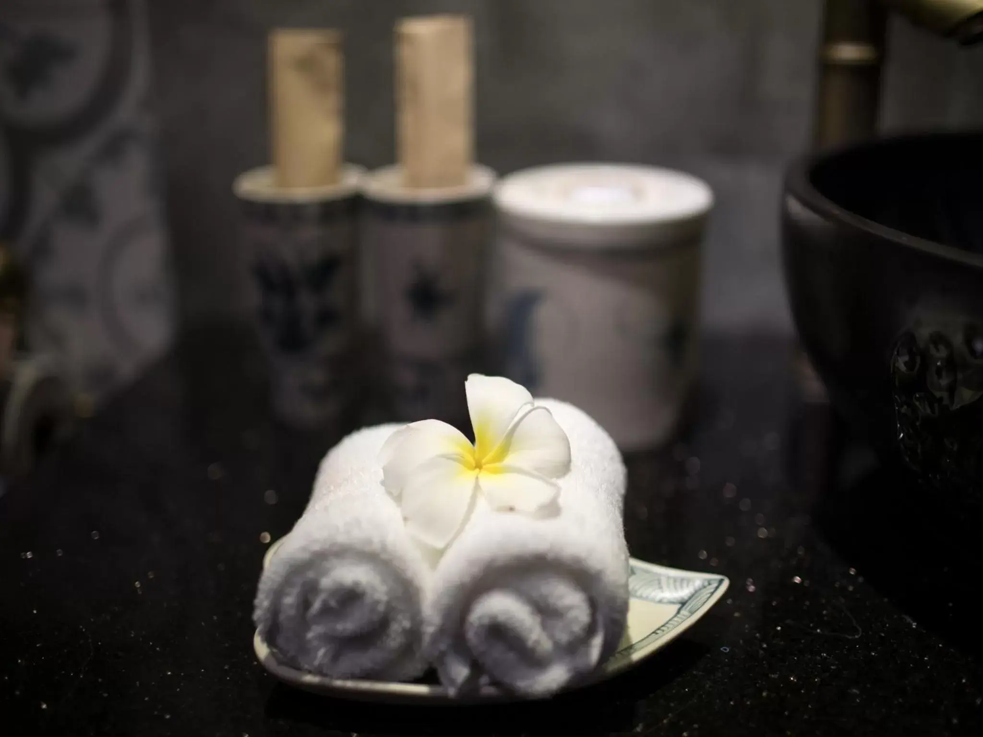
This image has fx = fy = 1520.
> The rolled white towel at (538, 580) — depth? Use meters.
The rolled white towel at (538, 580) sits about 0.537 meters away.
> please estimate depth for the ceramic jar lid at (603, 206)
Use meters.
Close to 0.716 meters.
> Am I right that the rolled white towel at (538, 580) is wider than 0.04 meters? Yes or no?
Yes
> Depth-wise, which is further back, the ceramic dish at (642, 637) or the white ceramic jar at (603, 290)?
That would be the white ceramic jar.
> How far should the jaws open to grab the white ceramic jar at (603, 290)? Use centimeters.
Maybe 10.0 centimeters.
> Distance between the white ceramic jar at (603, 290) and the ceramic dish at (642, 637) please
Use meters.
Roughly 0.191 meters in a straight line.
